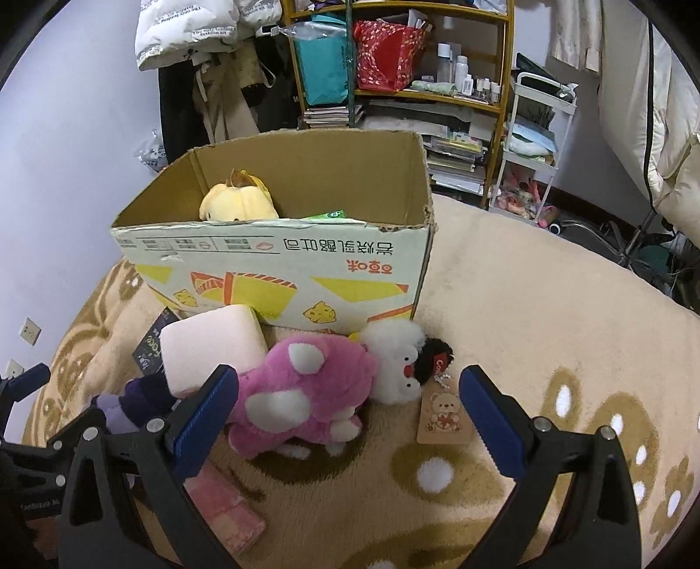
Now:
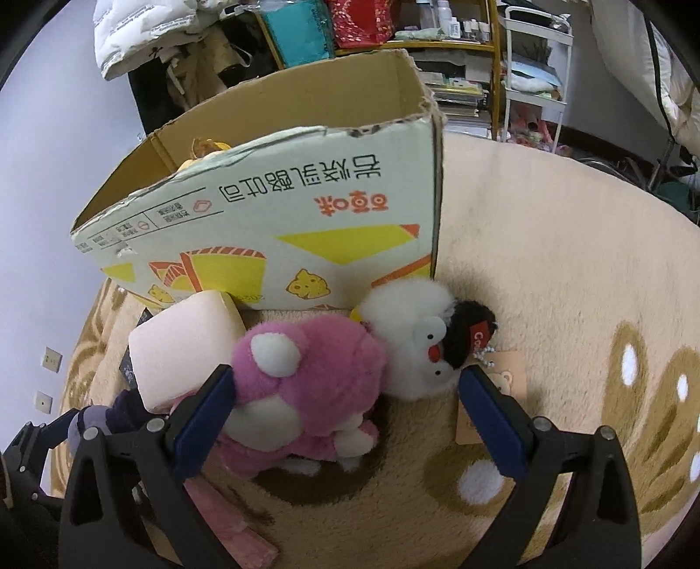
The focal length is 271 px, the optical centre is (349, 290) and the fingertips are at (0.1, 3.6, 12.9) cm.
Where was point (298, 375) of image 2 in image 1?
[319, 373]
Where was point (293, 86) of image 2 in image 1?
[324, 145]
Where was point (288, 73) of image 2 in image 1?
[323, 132]
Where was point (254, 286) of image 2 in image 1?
[278, 307]
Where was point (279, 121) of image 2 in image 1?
[305, 170]
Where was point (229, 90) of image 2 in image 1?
[270, 133]
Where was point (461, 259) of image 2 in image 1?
[434, 307]
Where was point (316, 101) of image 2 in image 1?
[340, 160]
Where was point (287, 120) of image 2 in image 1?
[313, 171]
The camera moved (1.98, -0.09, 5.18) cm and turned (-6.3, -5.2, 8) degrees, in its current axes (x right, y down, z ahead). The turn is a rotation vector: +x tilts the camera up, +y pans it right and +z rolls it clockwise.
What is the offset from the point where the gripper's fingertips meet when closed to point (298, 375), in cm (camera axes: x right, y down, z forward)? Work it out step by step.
Match in image 1: (319, 373)
Lens distortion: small
Without the rotation = (319, 373) rotated by (6.3, 5.2, -8) degrees = (354, 343)
Disparity in x = 354 - 298 = 56 px
Pixels from centre = 354 - 349 = 5 px
Depth = (focal length · move right - pixels from centre · move ahead) / disparity = (271 · 1.98 - 5 · 5.18) / 56 = (536.58 - 25.9) / 56 = 510.68 / 56 = 9.1 cm
Right of the camera ≈ -1.8 cm
Down from the camera ≈ 3.0 cm
From the fingertips = (right, down, depth) - fingertips = (-1.8, 3.0, 9.1) - (0.1, 3.6, 12.9) = (-1.9, -0.6, -3.8) cm
Between the fingers? maybe
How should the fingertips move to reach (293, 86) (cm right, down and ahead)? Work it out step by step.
Match in image 1: (324, 145)
Lens distortion: too large to triangulate
Estimated depth ≈ 15.9 cm
Right of the camera ≈ -4.2 cm
Down from the camera ≈ -15.4 cm
From the fingertips = (right, down, depth) - fingertips = (-4.2, -15.4, 15.9) - (0.1, 3.6, 12.9) = (-4.3, -19.0, 3.0) cm
Between the fingers? no
